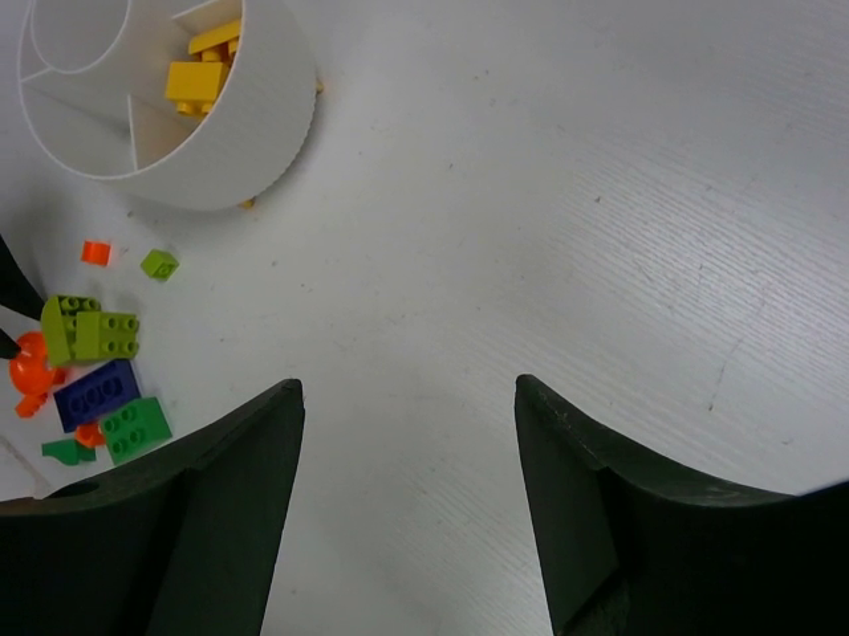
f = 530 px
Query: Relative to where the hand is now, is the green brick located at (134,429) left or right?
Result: left
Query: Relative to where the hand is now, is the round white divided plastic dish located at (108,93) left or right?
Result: left
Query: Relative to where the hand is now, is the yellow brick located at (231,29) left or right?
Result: left
